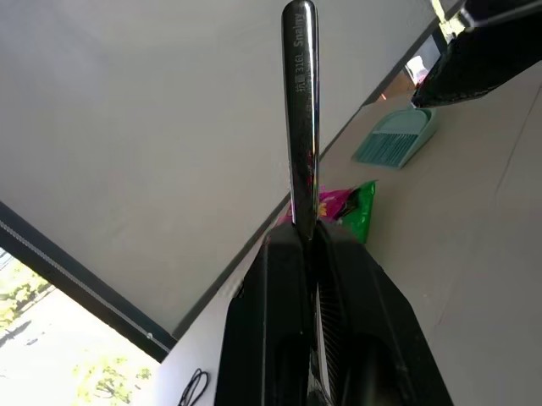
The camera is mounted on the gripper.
Of pixel <443, 126> and pixel <357, 265>, the one farther from the camera is pixel <443, 126>.
Pixel <357, 265> lies at a distance from pixel <443, 126> of about 57.0 centimetres.
From where the picture was taken, pixel <172, 271> is about 73.0 centimetres away.
As for pixel <417, 328> and pixel <132, 302>, the farther away is pixel <132, 302>.
Measured point to point, pixel <172, 271> and pixel <240, 243> are 16.8 centimetres apart.
Along the camera's viewing axis, pixel <240, 243> is 79.5 centimetres out.
Straight-line distance, pixel <417, 328> to pixel <132, 302>: 72.6 centimetres.
The estimated depth of pixel <316, 100> from the camera is 8.4 centimetres.
